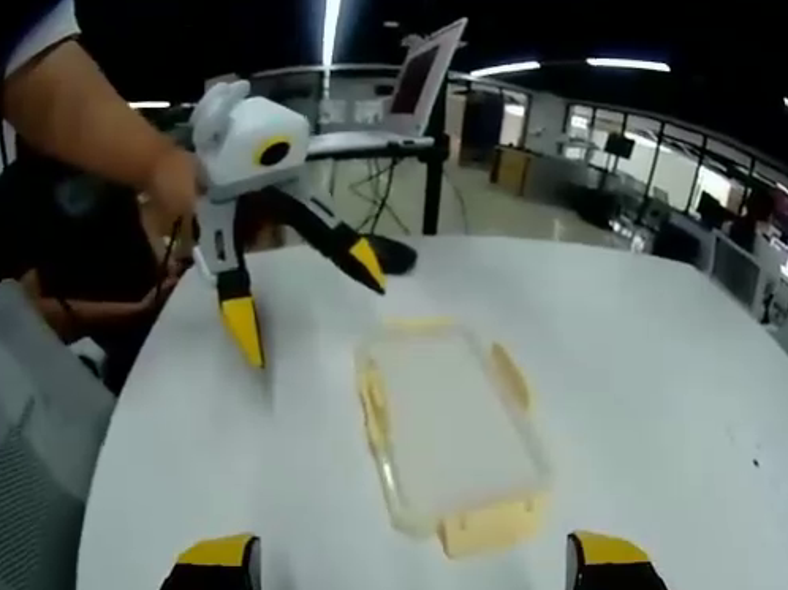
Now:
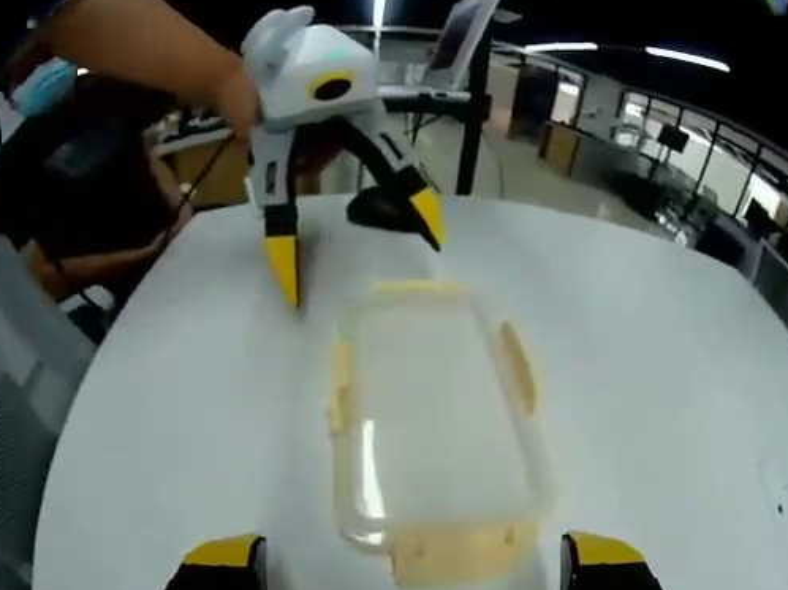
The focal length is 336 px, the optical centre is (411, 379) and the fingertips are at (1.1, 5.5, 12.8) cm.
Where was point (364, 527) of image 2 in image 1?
[412, 515]
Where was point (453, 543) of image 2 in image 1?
[487, 516]
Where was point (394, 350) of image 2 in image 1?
[406, 375]
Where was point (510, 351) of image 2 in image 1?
[503, 367]
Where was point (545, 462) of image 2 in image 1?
[542, 447]
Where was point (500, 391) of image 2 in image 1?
[499, 398]
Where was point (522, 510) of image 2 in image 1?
[529, 485]
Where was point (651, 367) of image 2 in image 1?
[621, 365]
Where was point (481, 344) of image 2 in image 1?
[476, 363]
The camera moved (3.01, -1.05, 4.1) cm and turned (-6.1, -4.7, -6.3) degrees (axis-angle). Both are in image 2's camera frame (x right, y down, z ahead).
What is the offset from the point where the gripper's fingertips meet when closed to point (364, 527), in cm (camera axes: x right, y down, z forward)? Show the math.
Match in image 1: (412, 515)
Lens distortion: small
Corrected for the turn = (412, 515) rotated by (6.1, 4.7, 6.3) degrees = (427, 476)
Disparity in x = 427 - 364 = 63 px
Pixels from centre = 427 - 411 = 16 px
Depth = (focal length * move right - pixels from centre * move ahead) / disparity = (336 * 3.01 - 16 * 4.1) / 63 = (1011.36 - 65.6) / 63 = 945.76 / 63 = 15.0 cm
Right of the camera: about -2.3 cm
Down from the camera: about 7.2 cm
From the fingertips = (right, down, depth) - fingertips = (-2.3, 7.2, 15.0) - (1.1, 5.5, 12.8) = (-3.4, 1.7, 2.2) cm
Would the fingertips close on that exact spot? no
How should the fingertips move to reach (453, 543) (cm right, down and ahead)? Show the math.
Match in image 1: (487, 516)
Lens distortion: large, but it has little effect on this depth
Corrected for the turn = (487, 516) rotated by (6.1, 4.7, 6.3) degrees = (500, 487)
Disparity in y = 487 - 543 = -56 px
Pixels from centre = 487 - 379 = 108 px
Depth = (focal length * move down - pixels from centre * move ahead) / disparity = (336 * (-1.05) - 108 * 4.1) / (-56) = (-352.8 - 442.8) / (-56) = -795.6 / (-56) = 14.2 cm
Right of the camera: about 1.9 cm
Down from the camera: about 7.6 cm
From the fingertips = (right, down, depth) - fingertips = (1.9, 7.6, 14.2) - (1.1, 5.5, 12.8) = (0.8, 2.1, 1.4) cm
Would the fingertips close on that exact spot? no
